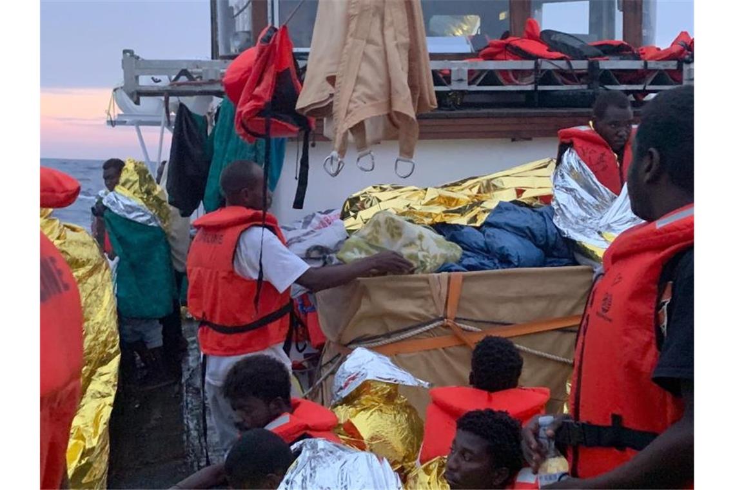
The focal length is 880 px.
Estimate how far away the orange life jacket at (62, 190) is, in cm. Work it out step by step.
Endpoints: (53, 168), (53, 209)
Physical size ≈ 9.6 cm
Size in pixels = 209 - 168 = 41 px
Depth = focal length · physical size / size in pixels = 880 · 9.6 / 41 = 206.0 cm
